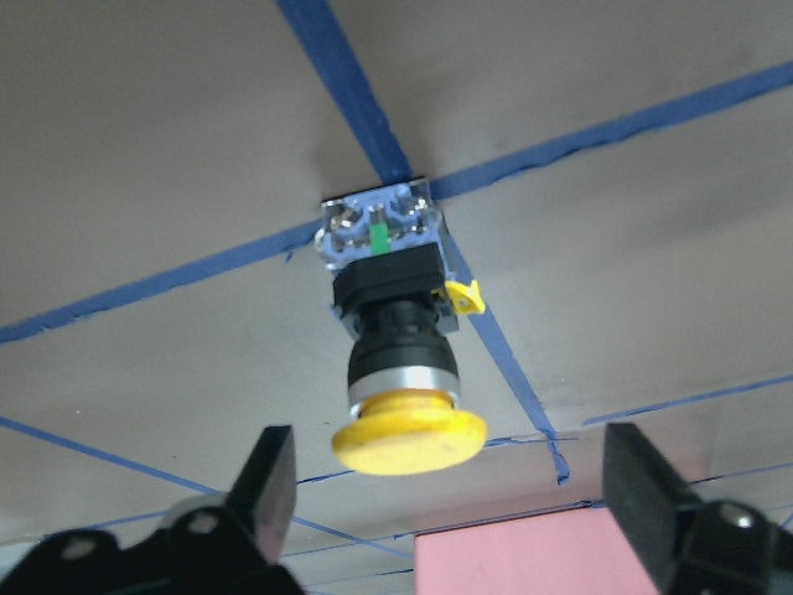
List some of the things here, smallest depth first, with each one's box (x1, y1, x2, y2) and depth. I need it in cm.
- yellow push button switch: [332, 389, 487, 476]; 12.9 cm
- pink box: [415, 508, 658, 595]; 54.9 cm

